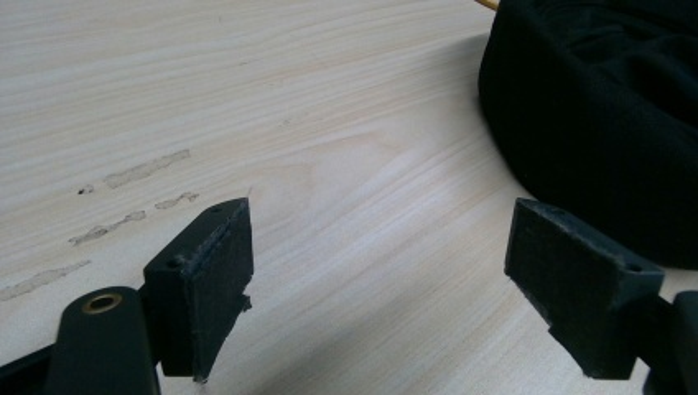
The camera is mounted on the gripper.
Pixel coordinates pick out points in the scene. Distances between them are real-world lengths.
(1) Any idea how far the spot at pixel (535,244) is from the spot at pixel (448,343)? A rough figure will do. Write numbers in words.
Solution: Eight centimetres
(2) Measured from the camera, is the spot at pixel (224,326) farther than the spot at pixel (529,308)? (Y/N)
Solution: N
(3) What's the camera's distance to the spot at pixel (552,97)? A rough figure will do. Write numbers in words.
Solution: Eighteen centimetres
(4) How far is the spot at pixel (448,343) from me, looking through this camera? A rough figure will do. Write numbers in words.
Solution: Fifteen centimetres
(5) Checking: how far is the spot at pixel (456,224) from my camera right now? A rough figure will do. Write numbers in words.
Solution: Eighteen centimetres
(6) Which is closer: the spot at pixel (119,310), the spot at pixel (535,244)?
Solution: The spot at pixel (119,310)
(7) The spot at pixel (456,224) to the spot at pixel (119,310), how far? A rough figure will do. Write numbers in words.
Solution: Sixteen centimetres
